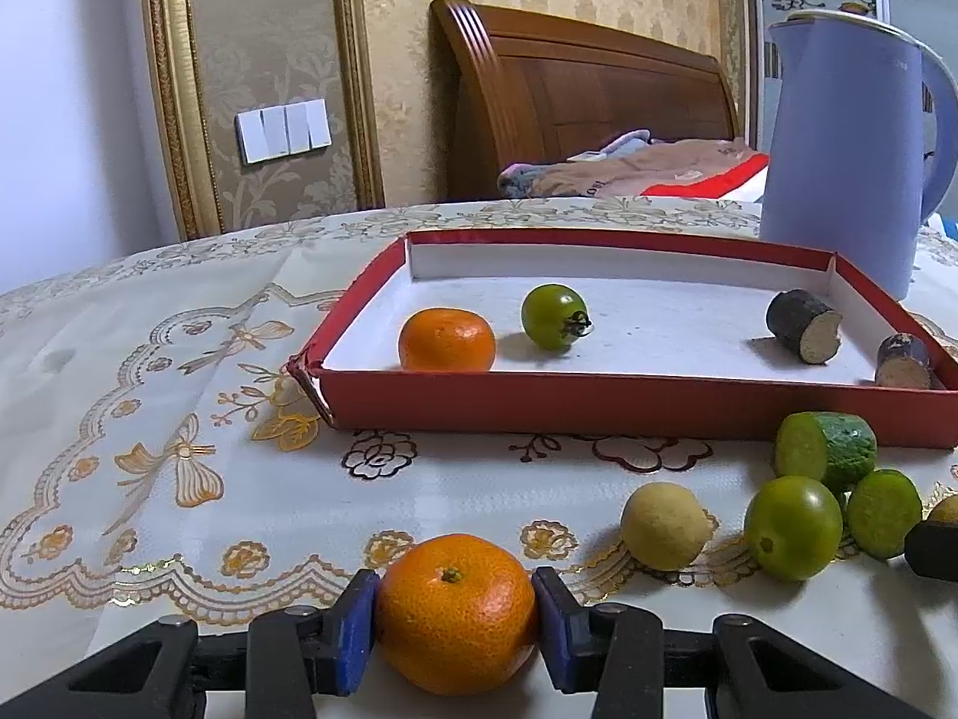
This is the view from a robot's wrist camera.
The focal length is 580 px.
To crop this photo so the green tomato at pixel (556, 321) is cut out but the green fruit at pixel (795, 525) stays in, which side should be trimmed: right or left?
left
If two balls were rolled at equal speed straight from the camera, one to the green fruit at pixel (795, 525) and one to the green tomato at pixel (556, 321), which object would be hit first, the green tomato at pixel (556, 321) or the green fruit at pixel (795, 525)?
the green fruit
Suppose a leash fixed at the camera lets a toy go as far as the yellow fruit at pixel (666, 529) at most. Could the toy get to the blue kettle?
no
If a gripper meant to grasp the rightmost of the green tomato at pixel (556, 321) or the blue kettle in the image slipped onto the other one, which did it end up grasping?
the green tomato
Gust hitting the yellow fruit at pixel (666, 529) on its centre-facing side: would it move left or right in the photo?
right
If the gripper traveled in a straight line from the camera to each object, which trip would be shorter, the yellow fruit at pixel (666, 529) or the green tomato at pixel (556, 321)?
the yellow fruit
